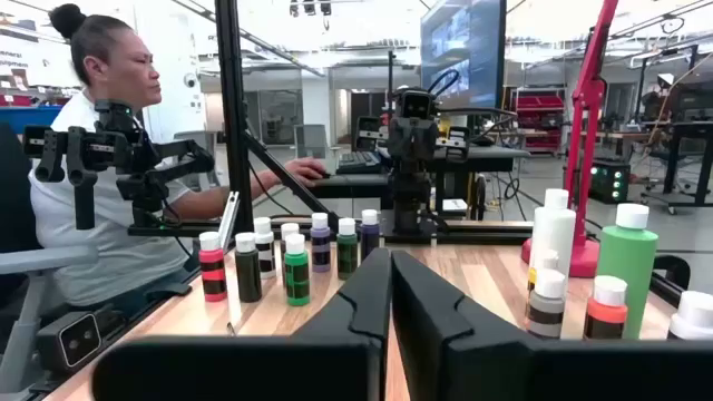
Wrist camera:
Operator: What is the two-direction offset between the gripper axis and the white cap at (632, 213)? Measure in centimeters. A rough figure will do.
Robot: 28 cm to the right / 9 cm down.
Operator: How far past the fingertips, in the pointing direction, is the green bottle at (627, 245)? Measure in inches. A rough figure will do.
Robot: 10 in.
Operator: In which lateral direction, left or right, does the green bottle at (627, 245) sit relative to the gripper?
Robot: Right.
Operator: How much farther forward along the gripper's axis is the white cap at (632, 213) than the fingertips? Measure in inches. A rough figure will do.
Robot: 10 in.
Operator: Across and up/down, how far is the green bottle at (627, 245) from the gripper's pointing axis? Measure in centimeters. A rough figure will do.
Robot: 27 cm to the right / 12 cm down.
